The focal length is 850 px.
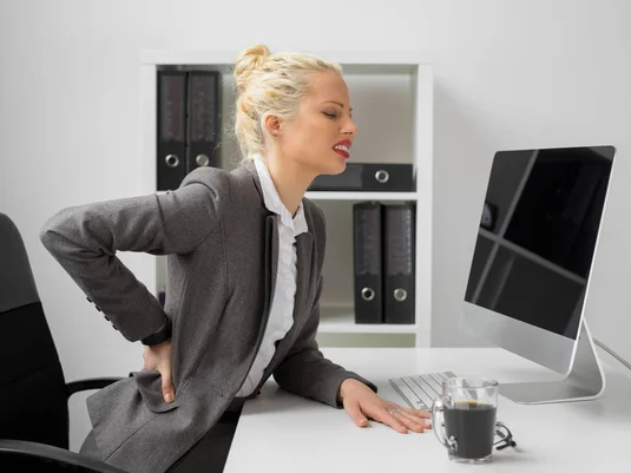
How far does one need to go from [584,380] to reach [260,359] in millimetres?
614

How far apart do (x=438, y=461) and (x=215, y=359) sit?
0.50m

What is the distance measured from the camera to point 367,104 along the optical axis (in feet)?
9.19

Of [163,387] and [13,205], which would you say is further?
[13,205]

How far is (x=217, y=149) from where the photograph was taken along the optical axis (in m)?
2.54

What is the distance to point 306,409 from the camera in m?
1.48

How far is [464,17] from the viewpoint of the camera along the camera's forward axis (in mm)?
2782

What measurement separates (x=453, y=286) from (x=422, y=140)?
0.60 metres

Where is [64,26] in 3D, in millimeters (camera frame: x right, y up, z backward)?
(-832, 695, -2810)

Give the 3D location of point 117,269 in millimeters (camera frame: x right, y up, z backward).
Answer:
(-340, -57, -1454)

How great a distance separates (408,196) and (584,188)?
1096 mm

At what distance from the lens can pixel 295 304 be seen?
1.60 metres

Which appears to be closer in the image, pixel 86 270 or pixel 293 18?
pixel 86 270

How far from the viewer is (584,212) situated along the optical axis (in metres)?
1.40

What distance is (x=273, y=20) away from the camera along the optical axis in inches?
109

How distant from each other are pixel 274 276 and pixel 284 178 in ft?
0.69

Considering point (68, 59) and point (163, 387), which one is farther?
point (68, 59)

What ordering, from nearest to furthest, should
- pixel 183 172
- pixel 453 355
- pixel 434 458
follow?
pixel 434 458 → pixel 453 355 → pixel 183 172

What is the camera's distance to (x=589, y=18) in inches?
110

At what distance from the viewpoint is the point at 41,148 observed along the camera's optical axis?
2.82 m

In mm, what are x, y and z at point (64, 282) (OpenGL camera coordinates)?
(-841, -154, -2843)

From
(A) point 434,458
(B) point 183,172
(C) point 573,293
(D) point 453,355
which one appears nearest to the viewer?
(A) point 434,458

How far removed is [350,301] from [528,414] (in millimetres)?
1467
